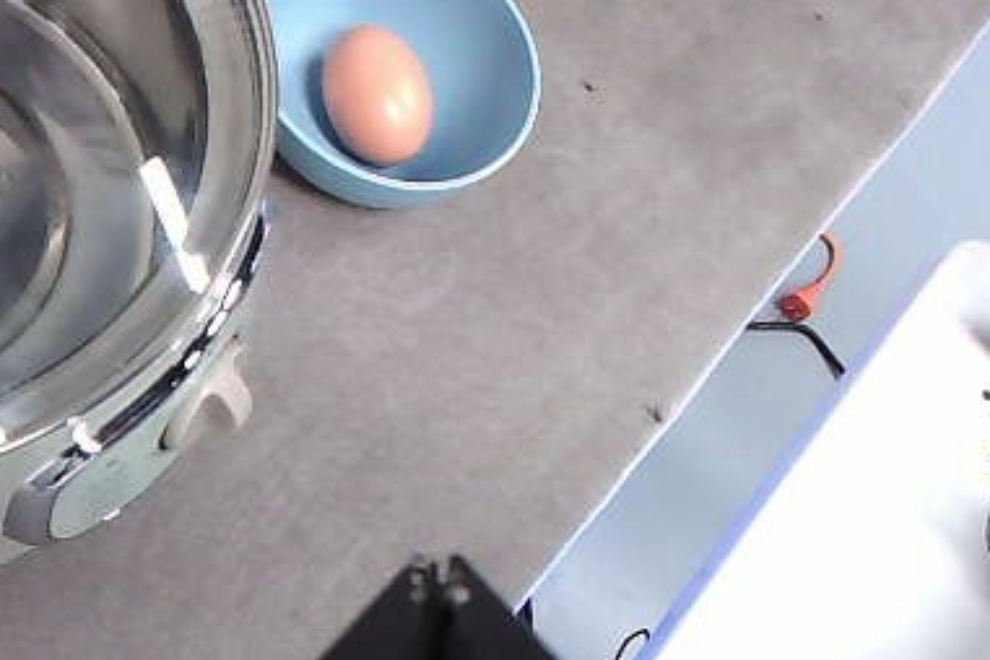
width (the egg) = 43 mm
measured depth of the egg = 469 mm
